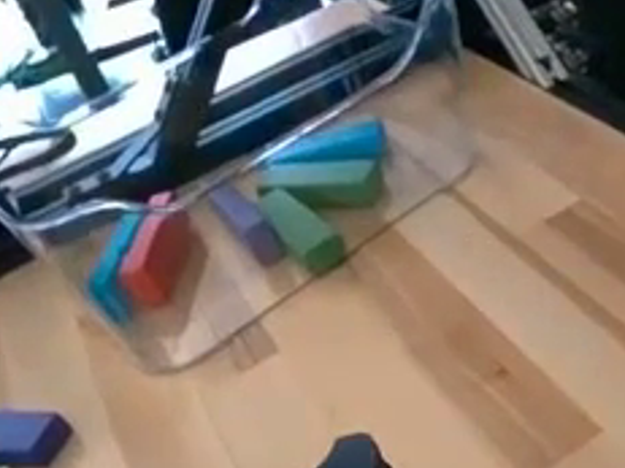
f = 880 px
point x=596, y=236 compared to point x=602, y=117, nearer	point x=596, y=236
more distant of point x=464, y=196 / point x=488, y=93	point x=488, y=93
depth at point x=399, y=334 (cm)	42.1
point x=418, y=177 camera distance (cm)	49.4
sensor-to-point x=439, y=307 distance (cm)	42.6
